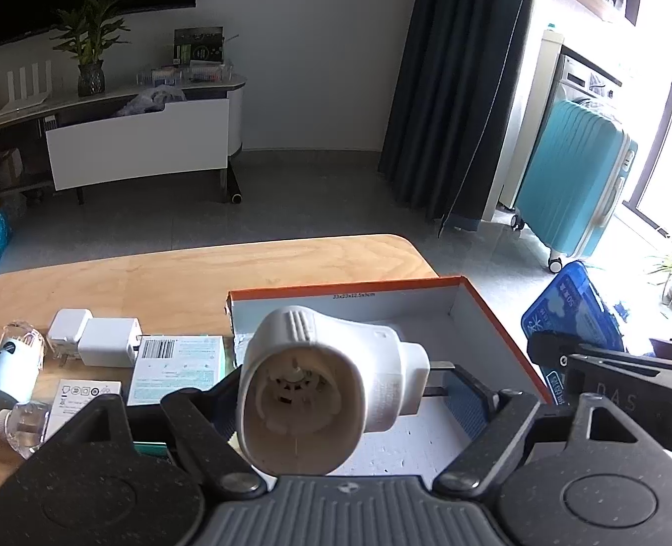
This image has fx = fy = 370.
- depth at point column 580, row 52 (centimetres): 101
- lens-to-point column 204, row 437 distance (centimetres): 7
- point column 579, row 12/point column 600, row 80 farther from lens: point column 579, row 12
